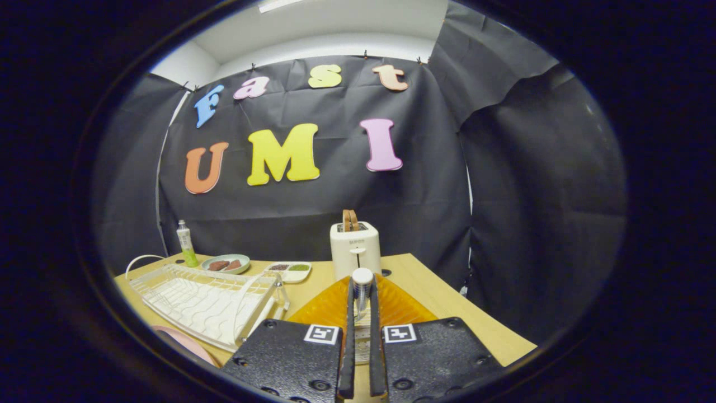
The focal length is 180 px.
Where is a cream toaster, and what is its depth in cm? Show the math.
Pixel: (354, 244)
Opposite edges: (331, 252), (379, 247)
Size in the image = √((379 − 331)² + (252 − 247)²) = 48 px
Physical size ≈ 11.7 cm
Depth = focal length × physical size ÷ size in the image = 180 × 11.7 ÷ 48 = 43.9 cm
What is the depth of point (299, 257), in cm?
72.0
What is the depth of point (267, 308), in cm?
27.9
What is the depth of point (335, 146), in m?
0.787
